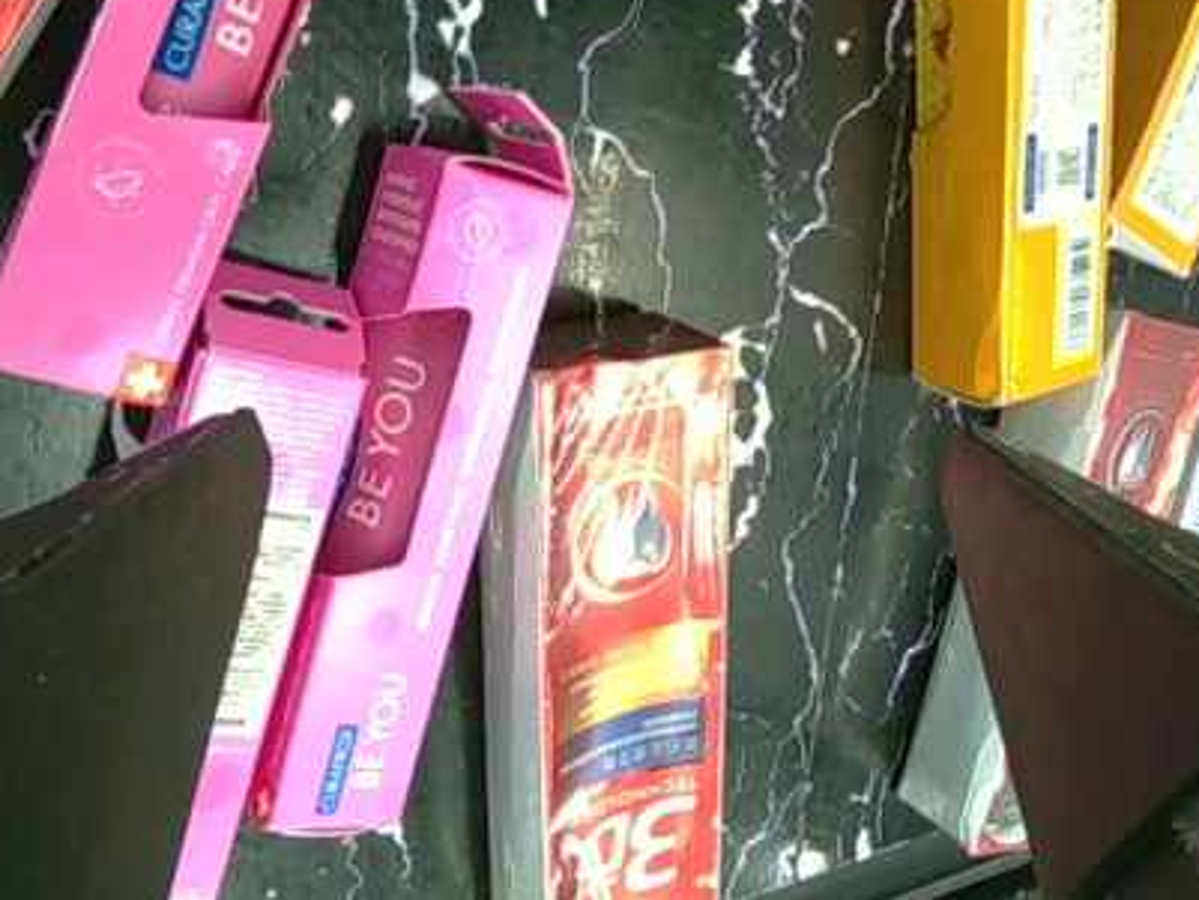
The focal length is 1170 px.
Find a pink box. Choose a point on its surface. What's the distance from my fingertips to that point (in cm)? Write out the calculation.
Where the fingertips would meet: pixel (611, 452), depth ~ 14.9 cm
Pink box: pixel (464, 231), depth ~ 25.6 cm
Forward = object depth - fingertip depth = 25.6 - 14.9 = 10.7 cm
Right of the fingertips ~ -3.3 cm
Down from the fingertips ~ -3.5 cm
Distance = sqrt(forward**2 + right**2 + down**2) = sqrt(10.7**2 + (-3.3)**2 + (-3.5)**2) = 11.7 cm
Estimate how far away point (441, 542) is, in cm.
26.8
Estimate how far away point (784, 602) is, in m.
0.382
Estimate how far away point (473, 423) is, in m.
0.266
